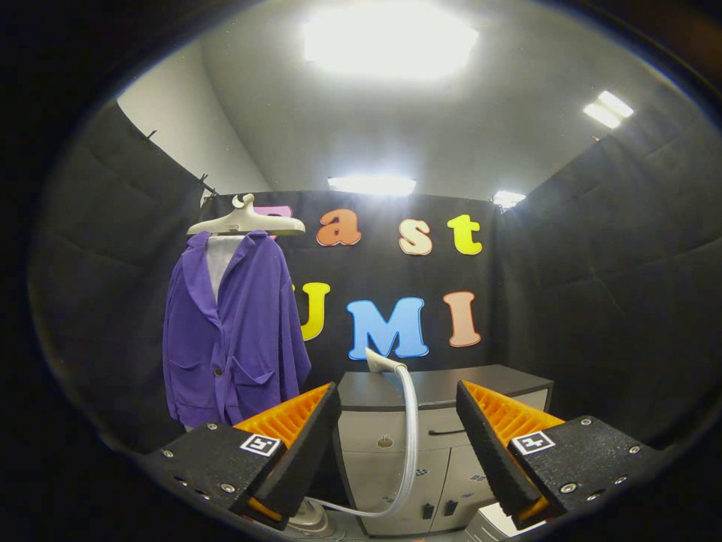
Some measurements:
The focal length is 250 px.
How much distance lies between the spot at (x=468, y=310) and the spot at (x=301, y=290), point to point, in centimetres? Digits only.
78
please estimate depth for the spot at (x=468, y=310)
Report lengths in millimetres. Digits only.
1028
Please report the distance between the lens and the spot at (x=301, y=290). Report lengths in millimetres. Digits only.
1129
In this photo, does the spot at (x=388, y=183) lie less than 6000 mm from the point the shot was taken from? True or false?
true
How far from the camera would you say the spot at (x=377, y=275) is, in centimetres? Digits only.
115
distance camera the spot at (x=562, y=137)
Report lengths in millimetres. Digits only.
1671
